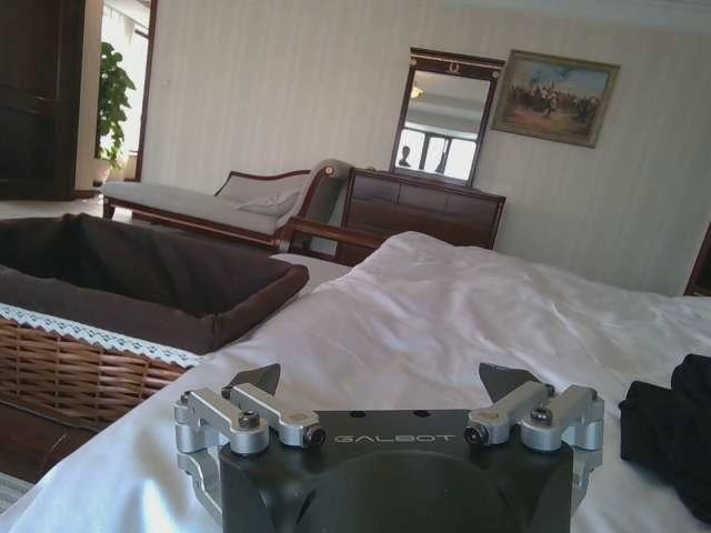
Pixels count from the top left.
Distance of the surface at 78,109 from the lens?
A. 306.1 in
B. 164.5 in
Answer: B
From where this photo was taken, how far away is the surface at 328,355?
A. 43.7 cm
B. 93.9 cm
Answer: A
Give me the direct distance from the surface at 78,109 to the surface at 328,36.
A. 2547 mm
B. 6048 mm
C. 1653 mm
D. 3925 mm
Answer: A
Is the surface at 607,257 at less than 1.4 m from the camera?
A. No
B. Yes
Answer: A
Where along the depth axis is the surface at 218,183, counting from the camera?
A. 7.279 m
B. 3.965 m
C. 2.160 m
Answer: B
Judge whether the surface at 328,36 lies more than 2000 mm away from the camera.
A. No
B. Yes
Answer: B
